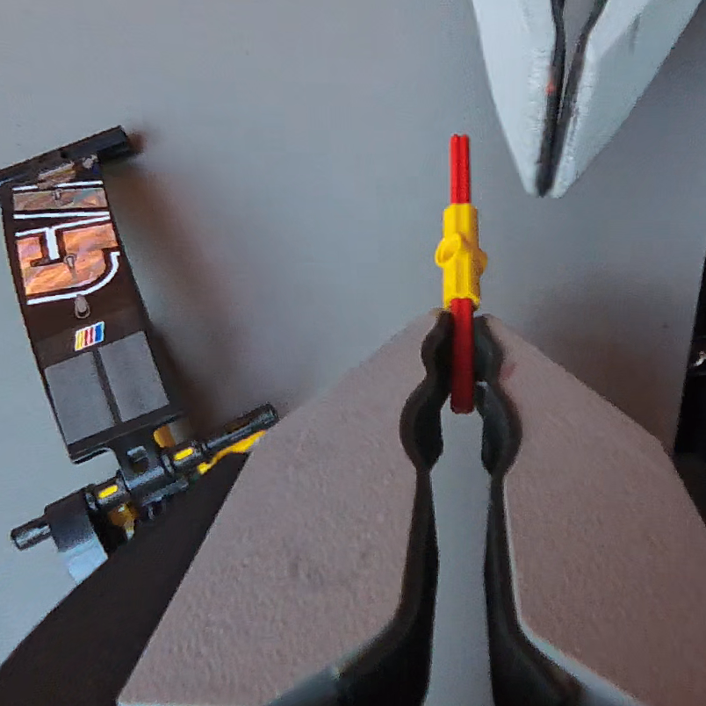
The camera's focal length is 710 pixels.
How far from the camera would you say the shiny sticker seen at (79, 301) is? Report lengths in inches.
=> roughly 6.5 inches
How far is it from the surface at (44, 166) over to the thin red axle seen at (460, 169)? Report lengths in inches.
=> roughly 4.3 inches
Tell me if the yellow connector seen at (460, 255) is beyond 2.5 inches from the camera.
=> yes
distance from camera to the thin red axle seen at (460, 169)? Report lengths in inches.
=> roughly 5.9 inches
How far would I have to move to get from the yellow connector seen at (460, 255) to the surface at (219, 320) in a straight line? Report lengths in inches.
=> roughly 2.9 inches
